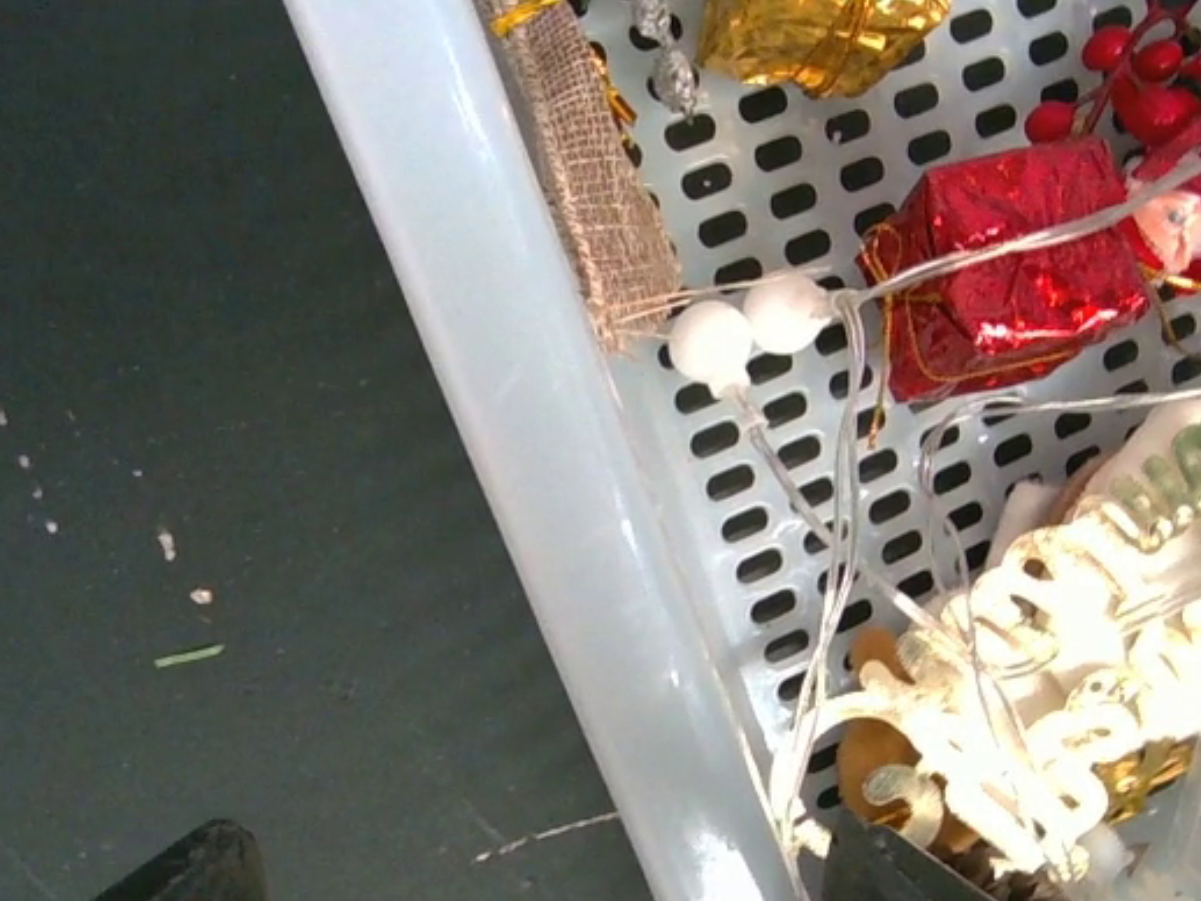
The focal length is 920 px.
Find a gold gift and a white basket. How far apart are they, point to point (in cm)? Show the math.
Gold gift: pixel (832, 42), depth ≈ 15.1 cm
White basket: pixel (667, 565), depth ≈ 8.4 cm
Difference in the image plane ≈ 9.4 cm
Depth difference = 15.1 - 8.4 = 6.7 cm
Straight-line distance = √(difference in the image plane² + depth difference²) = √(9.4² + 6.7²) = 11.5 cm
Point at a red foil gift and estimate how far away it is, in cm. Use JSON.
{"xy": [993, 326], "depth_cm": 15.0}
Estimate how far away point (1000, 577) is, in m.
0.181
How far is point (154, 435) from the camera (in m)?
0.169
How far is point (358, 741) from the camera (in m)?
0.187
